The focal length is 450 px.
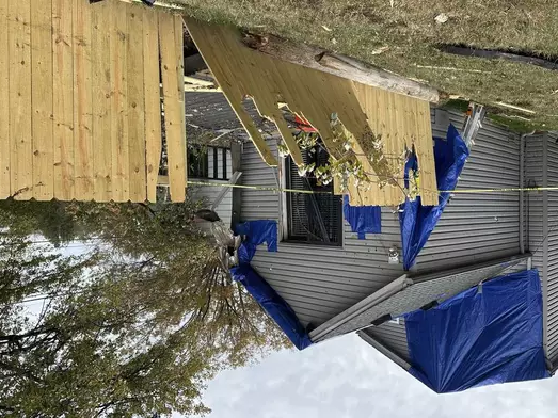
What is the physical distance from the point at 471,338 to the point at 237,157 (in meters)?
7.28

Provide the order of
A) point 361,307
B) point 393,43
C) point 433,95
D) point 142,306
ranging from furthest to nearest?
1. point 142,306
2. point 361,307
3. point 433,95
4. point 393,43

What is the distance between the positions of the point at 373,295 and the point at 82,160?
6.29m

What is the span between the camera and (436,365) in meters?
10.4

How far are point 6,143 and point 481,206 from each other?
9.57 m

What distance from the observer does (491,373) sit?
10.8 metres

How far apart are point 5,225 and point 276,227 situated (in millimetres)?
8454

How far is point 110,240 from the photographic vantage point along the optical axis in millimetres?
16962

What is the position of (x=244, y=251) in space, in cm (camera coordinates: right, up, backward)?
(-88, -110, -1181)

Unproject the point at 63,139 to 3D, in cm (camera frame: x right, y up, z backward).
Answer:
(-199, 65, -427)

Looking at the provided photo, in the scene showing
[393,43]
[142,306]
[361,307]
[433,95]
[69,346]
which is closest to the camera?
[393,43]

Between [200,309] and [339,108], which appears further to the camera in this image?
[200,309]

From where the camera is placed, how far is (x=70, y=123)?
4.32 m

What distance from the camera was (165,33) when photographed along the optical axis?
4985 millimetres

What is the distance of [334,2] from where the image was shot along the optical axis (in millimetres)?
5029

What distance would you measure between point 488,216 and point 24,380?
1147cm

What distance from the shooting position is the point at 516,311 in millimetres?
11081

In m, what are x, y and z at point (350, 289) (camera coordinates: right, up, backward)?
(1.56, -1.75, -9.76)

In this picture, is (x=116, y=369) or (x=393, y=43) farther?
(x=116, y=369)

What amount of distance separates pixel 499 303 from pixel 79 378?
1004cm

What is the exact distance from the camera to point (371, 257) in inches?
365

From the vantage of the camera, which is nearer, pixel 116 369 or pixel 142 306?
pixel 116 369

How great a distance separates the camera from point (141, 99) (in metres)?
4.73
